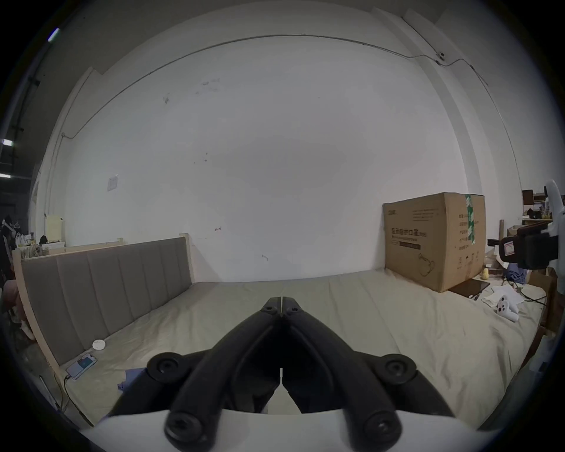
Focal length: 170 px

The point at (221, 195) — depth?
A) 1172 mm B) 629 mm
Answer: A
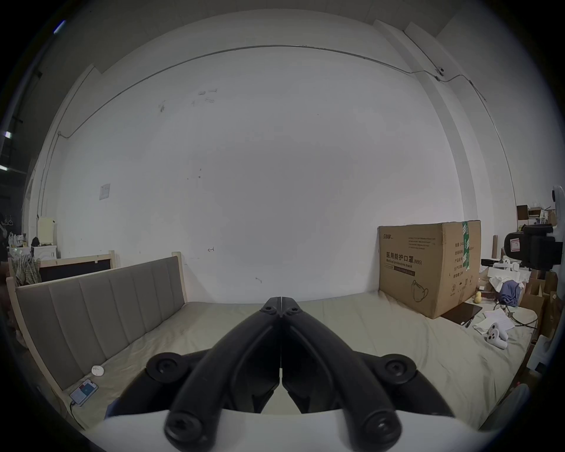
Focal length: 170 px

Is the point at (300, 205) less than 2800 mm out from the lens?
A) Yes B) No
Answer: A
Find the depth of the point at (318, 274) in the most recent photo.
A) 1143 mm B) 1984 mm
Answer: A
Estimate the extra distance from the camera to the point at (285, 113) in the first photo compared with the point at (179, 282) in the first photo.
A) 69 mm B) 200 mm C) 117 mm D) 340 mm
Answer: B
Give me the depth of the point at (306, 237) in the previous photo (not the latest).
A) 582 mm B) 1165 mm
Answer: B
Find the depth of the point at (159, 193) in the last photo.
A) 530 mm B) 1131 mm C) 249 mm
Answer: B
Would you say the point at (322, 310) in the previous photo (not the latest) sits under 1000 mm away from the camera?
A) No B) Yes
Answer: B
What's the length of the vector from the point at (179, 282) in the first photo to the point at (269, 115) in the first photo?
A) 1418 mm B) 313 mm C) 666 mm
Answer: A
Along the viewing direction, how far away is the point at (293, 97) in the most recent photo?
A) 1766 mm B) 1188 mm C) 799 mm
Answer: B
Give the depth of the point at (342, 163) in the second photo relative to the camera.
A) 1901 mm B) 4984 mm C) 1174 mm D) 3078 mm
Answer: C
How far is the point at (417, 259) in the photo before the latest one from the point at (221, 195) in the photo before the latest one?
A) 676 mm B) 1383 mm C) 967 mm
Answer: B
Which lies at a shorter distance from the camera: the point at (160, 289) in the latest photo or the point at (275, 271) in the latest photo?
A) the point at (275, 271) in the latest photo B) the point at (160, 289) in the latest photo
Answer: B
